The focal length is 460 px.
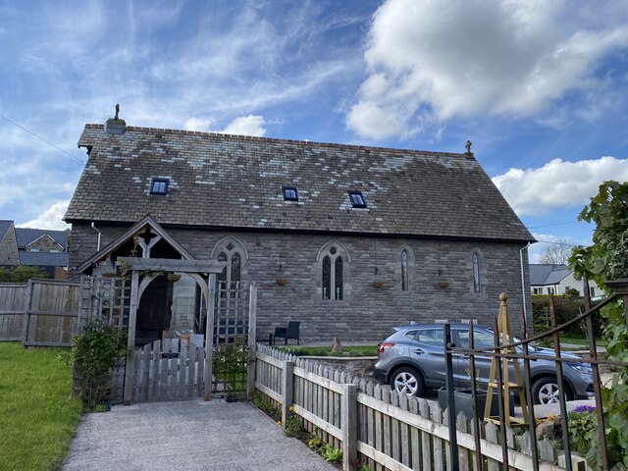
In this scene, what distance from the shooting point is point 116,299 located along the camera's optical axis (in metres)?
9.35

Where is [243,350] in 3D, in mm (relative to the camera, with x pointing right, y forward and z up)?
(-1456, 9531, -2393)

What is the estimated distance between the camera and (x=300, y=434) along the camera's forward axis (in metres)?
6.86

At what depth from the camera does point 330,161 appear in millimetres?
22031

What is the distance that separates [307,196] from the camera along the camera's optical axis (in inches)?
767

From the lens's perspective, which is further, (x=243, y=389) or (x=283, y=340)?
(x=283, y=340)

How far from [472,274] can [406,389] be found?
1118 cm

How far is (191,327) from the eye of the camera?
16766mm

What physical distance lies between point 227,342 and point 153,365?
4.86 ft

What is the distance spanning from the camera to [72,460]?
5.70 m

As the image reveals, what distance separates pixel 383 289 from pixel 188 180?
9.17 metres

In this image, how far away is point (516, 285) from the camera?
2009cm

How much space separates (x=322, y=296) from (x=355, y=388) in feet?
41.3

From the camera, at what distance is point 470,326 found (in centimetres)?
357

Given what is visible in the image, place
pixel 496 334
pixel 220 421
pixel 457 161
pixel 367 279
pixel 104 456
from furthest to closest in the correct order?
pixel 457 161 > pixel 367 279 > pixel 220 421 > pixel 104 456 > pixel 496 334

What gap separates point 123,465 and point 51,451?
0.95 meters

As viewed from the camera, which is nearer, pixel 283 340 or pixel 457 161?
pixel 283 340

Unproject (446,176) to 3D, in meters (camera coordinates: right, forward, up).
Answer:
(6.64, 22.95, 2.97)

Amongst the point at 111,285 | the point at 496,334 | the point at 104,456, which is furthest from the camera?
the point at 111,285

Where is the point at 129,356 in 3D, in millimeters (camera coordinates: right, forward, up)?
(-3539, 8789, -2319)

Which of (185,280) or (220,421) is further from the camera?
(185,280)

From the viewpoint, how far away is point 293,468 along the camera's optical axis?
18.1ft

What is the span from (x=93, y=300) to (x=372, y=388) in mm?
6079
